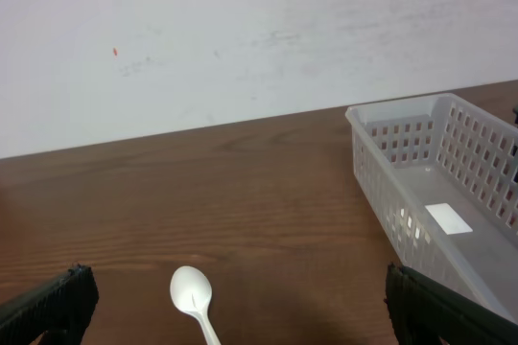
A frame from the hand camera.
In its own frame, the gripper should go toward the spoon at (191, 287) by 1.7 inches left and 6.1 inches down.
